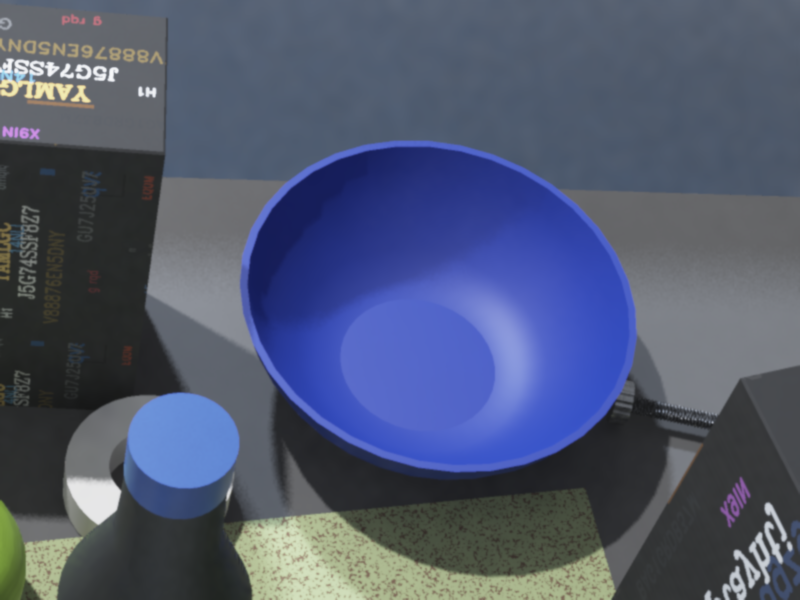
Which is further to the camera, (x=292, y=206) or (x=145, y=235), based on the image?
(x=292, y=206)

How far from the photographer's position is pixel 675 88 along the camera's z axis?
115.2 cm

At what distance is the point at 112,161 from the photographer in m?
0.68

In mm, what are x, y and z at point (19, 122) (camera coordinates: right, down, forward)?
(-129, -60, 671)

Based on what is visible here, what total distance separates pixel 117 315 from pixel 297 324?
0.10 m

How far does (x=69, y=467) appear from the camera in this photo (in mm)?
765

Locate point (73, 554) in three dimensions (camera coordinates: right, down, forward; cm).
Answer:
(-10.0, 7.8, 60.6)

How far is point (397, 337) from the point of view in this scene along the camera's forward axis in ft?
2.79

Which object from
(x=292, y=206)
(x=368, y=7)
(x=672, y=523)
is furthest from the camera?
(x=368, y=7)

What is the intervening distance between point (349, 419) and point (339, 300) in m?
0.06

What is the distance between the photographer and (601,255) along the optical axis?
836 millimetres

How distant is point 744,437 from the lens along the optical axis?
62.3cm

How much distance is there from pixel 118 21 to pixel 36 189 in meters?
0.07

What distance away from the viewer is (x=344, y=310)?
851mm

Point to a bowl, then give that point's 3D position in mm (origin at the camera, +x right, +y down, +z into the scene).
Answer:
(437, 309), at (16, 4, 861)

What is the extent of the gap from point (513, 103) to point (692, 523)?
20.39 inches

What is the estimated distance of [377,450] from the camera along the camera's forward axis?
756mm

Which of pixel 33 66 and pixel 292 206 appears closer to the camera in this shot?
pixel 33 66
